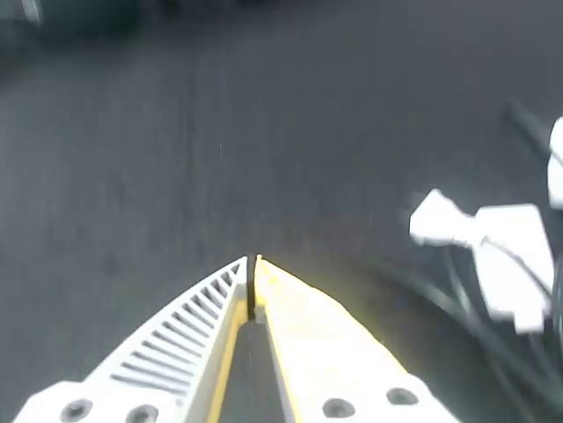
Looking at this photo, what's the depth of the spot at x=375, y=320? Approx. 22 cm.
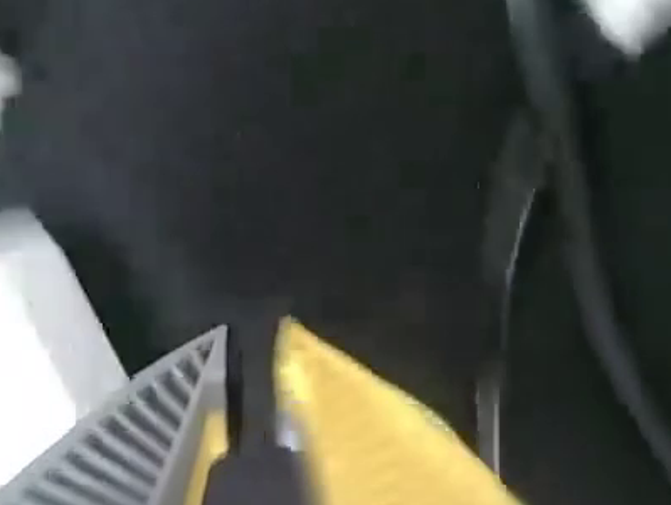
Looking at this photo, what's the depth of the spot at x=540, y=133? Approx. 12 cm.
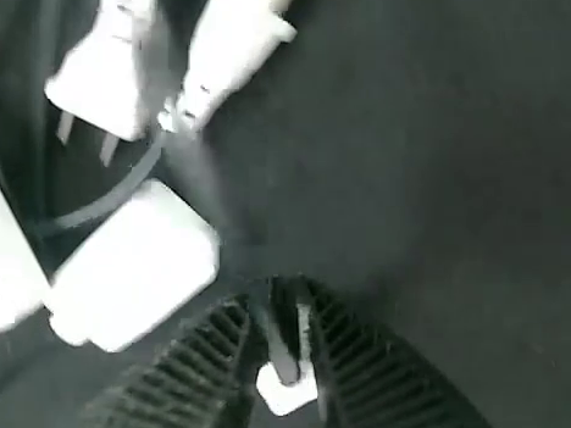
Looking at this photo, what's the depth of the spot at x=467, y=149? Approx. 15 cm.
